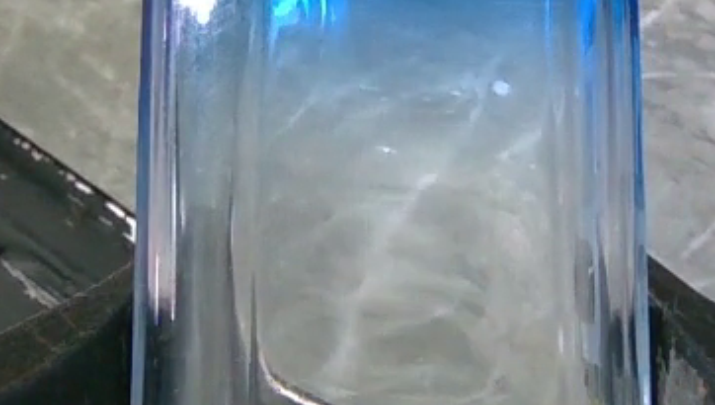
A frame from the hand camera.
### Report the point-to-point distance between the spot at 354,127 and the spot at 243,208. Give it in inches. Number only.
0.6

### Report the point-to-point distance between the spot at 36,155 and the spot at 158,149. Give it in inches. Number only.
14.8

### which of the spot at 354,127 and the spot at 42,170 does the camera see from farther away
spot at 42,170

